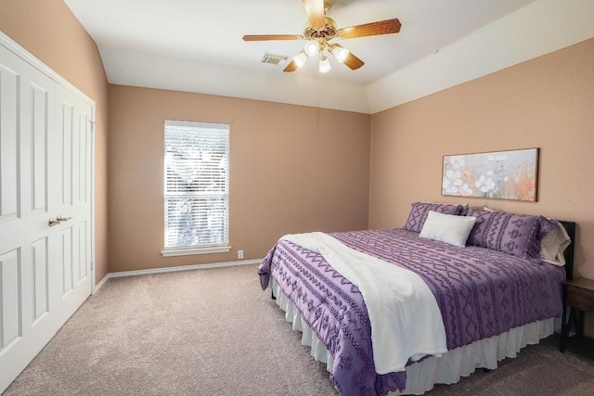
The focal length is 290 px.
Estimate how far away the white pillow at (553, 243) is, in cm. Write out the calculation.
Edges: (557, 221), (557, 266)
Actual span: about 39.0 cm
Span in the image = 266 - 221 = 45 px
Distance from the camera = focal length * actual span / span in the image = 290 * 39.0 / 45 = 251.3 cm
